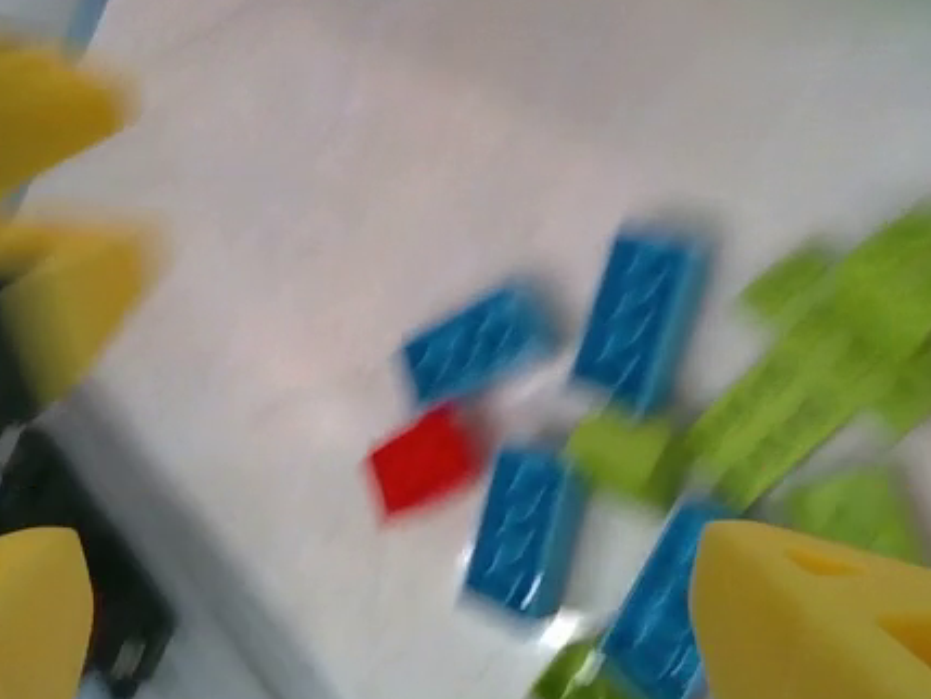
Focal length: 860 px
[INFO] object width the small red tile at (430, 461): 3.2 cm
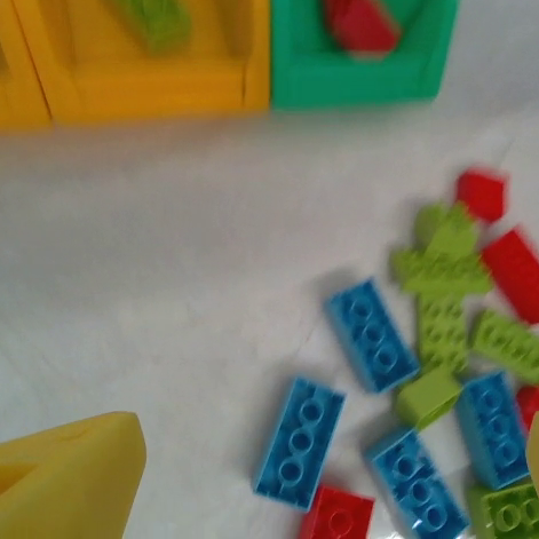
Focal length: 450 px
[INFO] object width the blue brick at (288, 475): 3.1 cm
